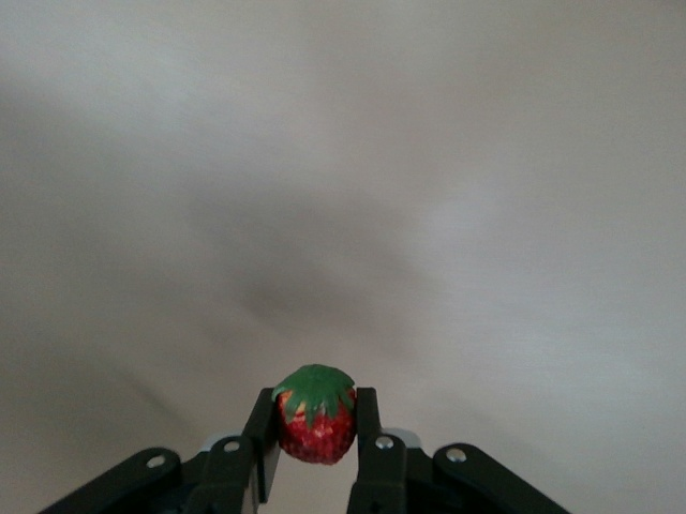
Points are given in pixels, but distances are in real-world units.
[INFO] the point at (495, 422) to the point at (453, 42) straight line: 249 mm
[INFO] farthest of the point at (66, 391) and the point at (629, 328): The point at (66, 391)
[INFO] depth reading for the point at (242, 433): 127 mm
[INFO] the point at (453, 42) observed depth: 266 mm
